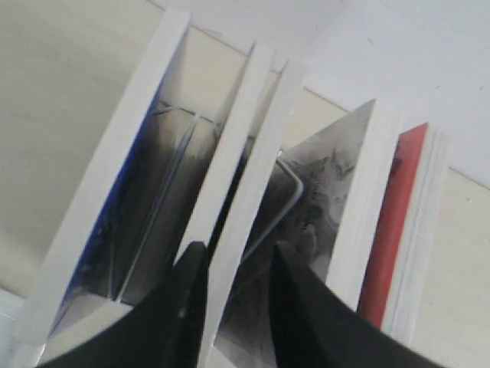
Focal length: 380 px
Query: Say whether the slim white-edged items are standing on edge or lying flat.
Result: standing on edge
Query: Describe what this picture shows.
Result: Several slim items with pale edges, one of them red, stand in a row with a dark wire frame between some of them, and dark gripper fingertips are at the bottom.
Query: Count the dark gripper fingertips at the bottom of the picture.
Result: There are two dark gripper fingertips.
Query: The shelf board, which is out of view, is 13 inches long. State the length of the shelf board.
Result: The shelf board is 13 inches long.
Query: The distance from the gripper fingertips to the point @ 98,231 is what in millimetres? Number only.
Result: 69
